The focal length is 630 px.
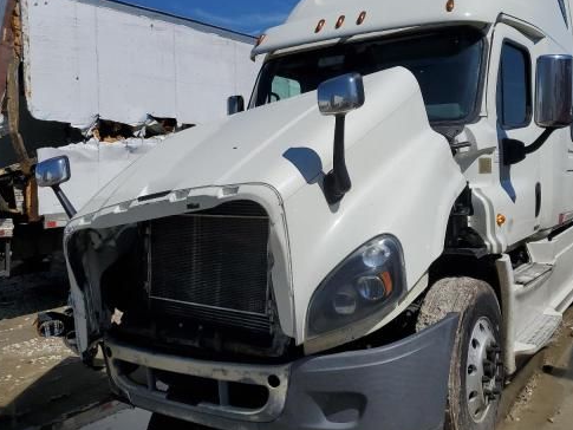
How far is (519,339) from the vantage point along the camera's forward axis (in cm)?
427

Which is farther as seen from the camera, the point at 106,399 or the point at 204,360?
the point at 106,399

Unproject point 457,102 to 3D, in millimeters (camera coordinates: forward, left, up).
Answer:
(3966, -1088, 716)

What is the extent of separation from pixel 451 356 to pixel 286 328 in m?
0.93

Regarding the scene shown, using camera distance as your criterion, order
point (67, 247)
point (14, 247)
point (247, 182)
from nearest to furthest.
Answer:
point (247, 182)
point (67, 247)
point (14, 247)

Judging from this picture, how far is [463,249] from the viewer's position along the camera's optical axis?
3780 millimetres

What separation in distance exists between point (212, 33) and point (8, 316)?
449 centimetres

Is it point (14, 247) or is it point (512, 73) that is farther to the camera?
point (14, 247)

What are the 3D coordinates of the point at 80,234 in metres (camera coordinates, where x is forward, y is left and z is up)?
(3.51, 1.12, -0.11)

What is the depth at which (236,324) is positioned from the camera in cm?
317

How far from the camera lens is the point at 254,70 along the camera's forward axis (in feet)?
31.3

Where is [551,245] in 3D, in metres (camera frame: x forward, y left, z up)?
(5.49, -2.32, -0.26)

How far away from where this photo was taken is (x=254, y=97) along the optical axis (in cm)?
502

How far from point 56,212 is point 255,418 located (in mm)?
4860

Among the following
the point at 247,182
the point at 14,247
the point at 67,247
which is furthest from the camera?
the point at 14,247

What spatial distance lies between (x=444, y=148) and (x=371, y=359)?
4.25ft

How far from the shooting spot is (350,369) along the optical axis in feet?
9.08

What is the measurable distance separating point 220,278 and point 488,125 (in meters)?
1.96

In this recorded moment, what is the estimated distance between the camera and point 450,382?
3.13 meters

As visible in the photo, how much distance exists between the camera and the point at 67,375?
18.1 feet

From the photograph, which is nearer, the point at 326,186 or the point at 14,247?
the point at 326,186

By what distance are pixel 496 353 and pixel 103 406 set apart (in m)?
2.91

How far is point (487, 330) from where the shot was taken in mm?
3601
